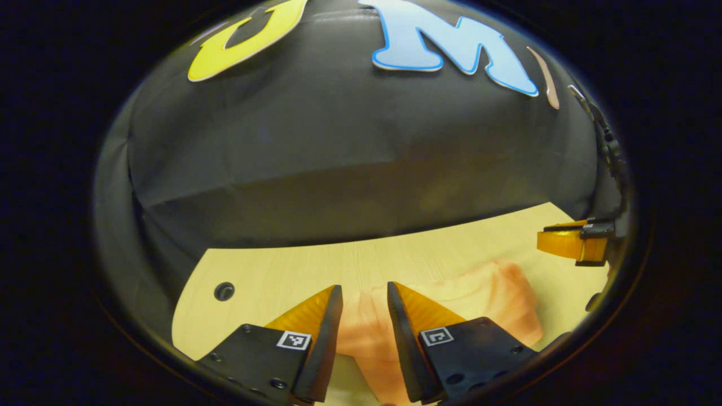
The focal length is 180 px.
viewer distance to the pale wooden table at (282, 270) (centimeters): 30.1
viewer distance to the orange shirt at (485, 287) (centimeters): 21.1
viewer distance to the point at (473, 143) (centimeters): 28.6
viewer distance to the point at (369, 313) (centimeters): 21.6
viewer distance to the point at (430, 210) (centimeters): 35.6
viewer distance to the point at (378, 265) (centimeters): 30.5
